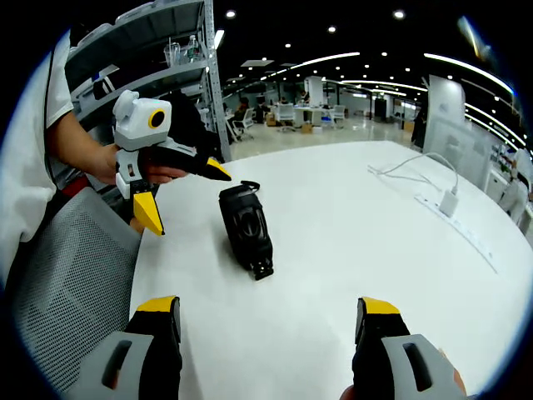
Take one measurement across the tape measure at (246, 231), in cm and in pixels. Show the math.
Physical size ≈ 12.4 cm
Edge pixels: (237, 185), (257, 279)
Apparent size = √((257 − 237)² + (279 − 185)²) = 96 px
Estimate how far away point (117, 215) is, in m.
0.26
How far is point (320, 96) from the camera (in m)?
4.42
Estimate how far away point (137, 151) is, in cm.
16.8
